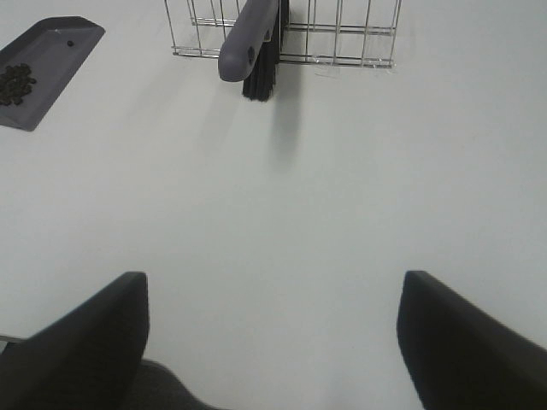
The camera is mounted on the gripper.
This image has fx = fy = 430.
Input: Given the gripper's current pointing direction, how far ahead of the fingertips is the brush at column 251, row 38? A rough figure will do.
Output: 30 cm
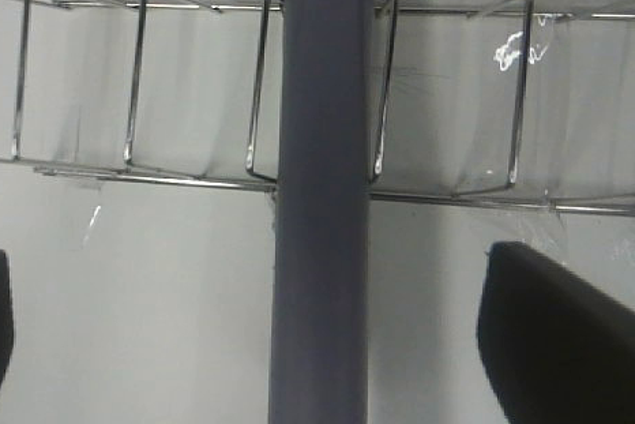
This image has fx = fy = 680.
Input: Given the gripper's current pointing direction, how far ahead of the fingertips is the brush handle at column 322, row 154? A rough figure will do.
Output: 10 cm
